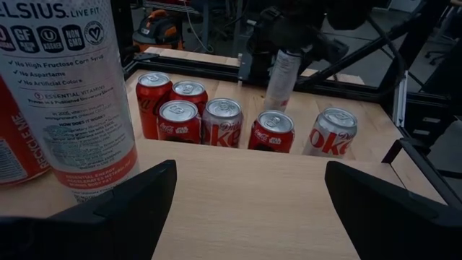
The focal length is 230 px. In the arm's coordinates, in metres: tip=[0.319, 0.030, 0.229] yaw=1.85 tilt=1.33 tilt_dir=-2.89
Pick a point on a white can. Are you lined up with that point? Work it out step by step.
White can: at (61, 69)
Where the gripper would land, going straight down: below the picture
Error right in the picture: about -0.096 m
Error up in the picture: about 0.029 m
Picture right, in the arm's axes = (cos(yaw), sin(yaw)) = (cos(1.85), sin(1.85)) = (-0.276, 0.961)
Picture up, in the arm's axes = (-sin(yaw), cos(yaw)) = (-0.961, -0.276)
Move = error right * picture right + error up * picture up = -0.096 * (-0.276, 0.961) + 0.029 * (-0.961, -0.276) = (-0.001, -0.100) m
New position = tip + move = (0.319, 0.030) + (-0.001, -0.100) = (0.318, -0.070) m
Distance to move = sqrt((-0.001)^2 + (-0.100)^2) = 0.100 m
Lined up (within 0.02 m)? 0.100 >= 0.02, so no
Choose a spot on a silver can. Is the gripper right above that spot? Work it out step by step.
Silver can: at (224, 116)
Where the gripper would land, going straight down: below the picture
Error right in the picture: about -0.013 m
Error up in the picture: about 0.213 m
Picture right, in the arm's axes = (cos(yaw), sin(yaw)) = (cos(1.85), sin(1.85)) = (-0.276, 0.961)
Picture up, in the arm's axes = (-sin(yaw), cos(yaw)) = (-0.961, -0.276)
Move = error right * picture right + error up * picture up = -0.013 * (-0.276, 0.961) + 0.213 * (-0.961, -0.276) = (-0.201, -0.071) m
New position = tip + move = (0.319, 0.030) + (-0.201, -0.071) = (0.118, -0.041) m
Distance to move = sqrt((-0.201)^2 + (-0.071)^2) = 0.213 m
Lined up (within 0.02 m)? 0.213 >= 0.02, so no
